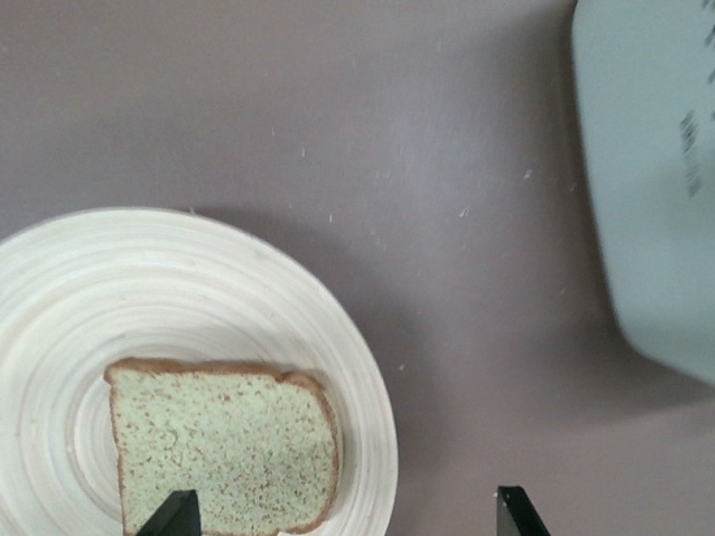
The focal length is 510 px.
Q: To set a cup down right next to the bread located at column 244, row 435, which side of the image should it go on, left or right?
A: left
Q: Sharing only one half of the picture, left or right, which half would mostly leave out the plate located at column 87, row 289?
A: right
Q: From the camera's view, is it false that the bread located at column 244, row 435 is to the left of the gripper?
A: no
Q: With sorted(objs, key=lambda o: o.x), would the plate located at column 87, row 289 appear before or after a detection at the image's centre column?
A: before
